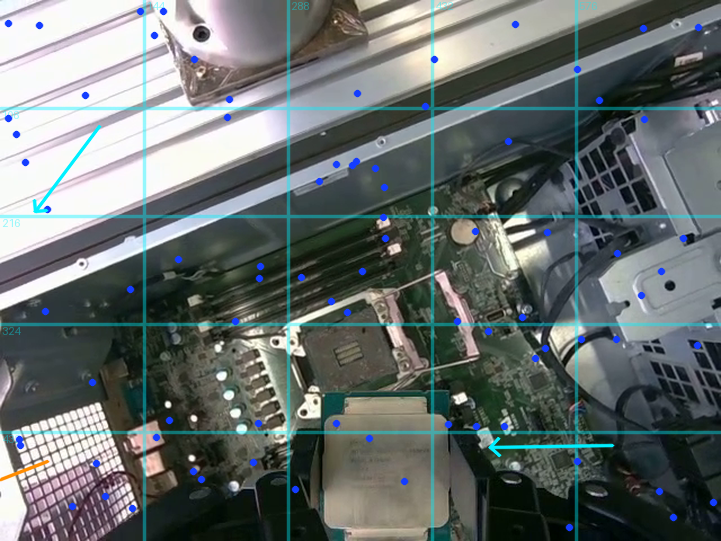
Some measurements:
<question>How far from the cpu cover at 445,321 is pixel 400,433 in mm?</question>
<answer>186</answer>
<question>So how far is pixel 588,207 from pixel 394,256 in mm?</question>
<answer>149</answer>
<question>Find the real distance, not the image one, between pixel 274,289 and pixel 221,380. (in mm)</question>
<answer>78</answer>
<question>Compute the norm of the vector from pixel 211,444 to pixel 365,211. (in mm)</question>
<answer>206</answer>
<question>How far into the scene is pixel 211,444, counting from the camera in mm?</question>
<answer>327</answer>
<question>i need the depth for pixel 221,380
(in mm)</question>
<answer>330</answer>
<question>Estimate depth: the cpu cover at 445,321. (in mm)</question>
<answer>331</answer>
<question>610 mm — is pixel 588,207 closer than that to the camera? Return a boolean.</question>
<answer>True</answer>
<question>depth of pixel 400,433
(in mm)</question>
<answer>154</answer>
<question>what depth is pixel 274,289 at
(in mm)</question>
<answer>334</answer>
